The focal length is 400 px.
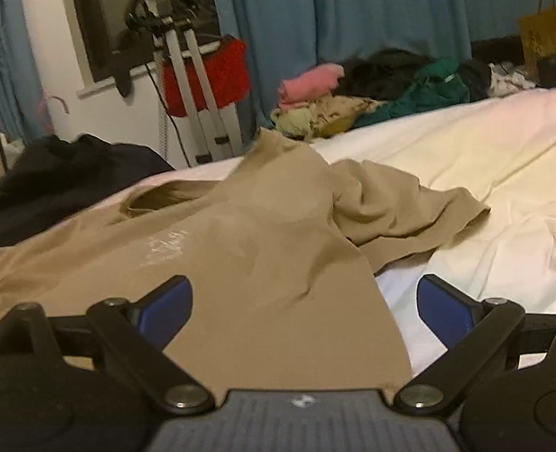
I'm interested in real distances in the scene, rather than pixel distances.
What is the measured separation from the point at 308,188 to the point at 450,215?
0.493ft

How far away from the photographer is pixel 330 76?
4.594ft

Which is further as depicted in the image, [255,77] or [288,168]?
[255,77]

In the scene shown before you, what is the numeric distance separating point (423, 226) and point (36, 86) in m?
2.041

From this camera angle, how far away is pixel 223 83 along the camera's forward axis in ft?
4.106

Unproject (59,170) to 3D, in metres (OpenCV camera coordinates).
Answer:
(-0.355, -0.081, 0.578)

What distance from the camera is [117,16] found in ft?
5.492

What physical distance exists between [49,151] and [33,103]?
5.010ft

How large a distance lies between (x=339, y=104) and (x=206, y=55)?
474 millimetres

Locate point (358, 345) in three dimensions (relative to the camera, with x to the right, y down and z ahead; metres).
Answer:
(0.053, 0.081, 0.259)

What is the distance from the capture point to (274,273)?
1.104 feet

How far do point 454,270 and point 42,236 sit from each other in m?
0.504

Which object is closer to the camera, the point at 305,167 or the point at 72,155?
the point at 305,167

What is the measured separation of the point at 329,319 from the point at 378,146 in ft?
1.070

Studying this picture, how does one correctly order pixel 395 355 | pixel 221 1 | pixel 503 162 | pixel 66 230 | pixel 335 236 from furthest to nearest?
pixel 221 1
pixel 66 230
pixel 503 162
pixel 335 236
pixel 395 355

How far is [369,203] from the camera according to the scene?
0.380m

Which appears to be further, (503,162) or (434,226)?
(503,162)

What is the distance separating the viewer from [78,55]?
167.5cm

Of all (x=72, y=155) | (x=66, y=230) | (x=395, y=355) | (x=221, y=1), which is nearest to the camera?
(x=395, y=355)

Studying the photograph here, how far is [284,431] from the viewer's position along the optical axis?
0.053m

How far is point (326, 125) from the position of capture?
1.206 metres

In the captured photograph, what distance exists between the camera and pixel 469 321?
0.323 feet

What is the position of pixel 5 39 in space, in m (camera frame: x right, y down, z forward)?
(-1.417, -0.894, 1.544)
